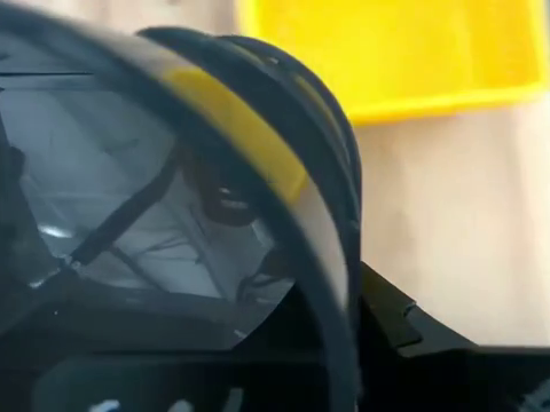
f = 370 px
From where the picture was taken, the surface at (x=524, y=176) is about 26 centimeters away.
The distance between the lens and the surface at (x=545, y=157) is 26 centimeters.
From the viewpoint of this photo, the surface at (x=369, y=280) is 9 centimeters away.
